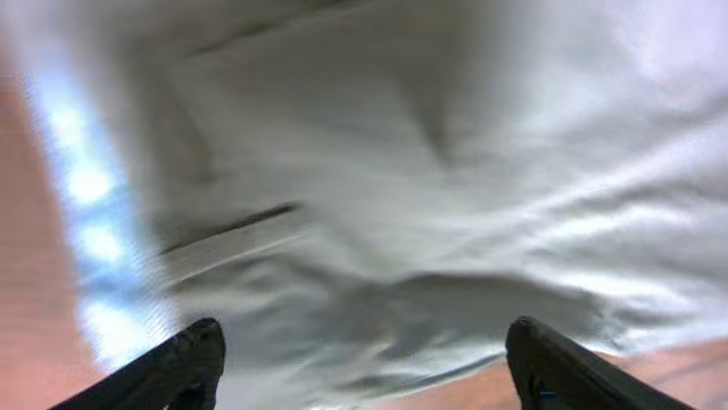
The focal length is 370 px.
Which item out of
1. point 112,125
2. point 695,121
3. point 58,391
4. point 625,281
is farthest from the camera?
point 625,281

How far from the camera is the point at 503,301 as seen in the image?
207 mm

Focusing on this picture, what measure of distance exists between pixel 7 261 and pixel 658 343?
0.366m

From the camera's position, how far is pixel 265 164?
0.153 meters

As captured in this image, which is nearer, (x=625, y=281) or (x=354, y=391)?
(x=354, y=391)

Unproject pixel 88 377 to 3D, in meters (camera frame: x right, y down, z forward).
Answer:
(-0.125, 0.077, 0.164)

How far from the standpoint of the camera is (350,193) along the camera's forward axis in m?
0.166

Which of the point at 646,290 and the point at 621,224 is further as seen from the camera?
the point at 646,290

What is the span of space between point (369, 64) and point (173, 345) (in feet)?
0.399

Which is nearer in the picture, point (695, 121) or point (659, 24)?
point (659, 24)

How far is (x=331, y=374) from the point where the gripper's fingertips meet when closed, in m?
0.116

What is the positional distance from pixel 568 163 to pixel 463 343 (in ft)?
0.371

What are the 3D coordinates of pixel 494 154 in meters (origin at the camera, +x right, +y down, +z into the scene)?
(0.061, -0.025, 0.177)

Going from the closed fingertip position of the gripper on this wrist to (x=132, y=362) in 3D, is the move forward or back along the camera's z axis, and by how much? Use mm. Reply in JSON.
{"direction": "back", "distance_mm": 27}

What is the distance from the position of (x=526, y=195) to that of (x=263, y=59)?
0.140 meters

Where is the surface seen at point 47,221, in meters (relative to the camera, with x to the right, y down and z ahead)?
(-0.123, 0.006, 0.141)

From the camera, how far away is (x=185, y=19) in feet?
0.430

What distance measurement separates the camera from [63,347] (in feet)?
0.517

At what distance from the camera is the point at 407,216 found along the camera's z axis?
6.95 inches

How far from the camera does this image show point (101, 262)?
0.150m

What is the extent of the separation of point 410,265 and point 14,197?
0.164 metres

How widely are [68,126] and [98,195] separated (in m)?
0.027

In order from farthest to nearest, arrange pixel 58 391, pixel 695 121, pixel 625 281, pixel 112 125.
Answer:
pixel 625 281 > pixel 695 121 > pixel 58 391 > pixel 112 125

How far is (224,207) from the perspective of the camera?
155 millimetres

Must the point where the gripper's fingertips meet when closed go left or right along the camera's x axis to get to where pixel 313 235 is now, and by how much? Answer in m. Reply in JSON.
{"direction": "left", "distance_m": 0.023}

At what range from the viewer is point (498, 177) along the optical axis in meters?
0.181

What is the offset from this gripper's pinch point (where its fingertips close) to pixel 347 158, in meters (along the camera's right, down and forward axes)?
(-0.008, -0.054, 0.066)
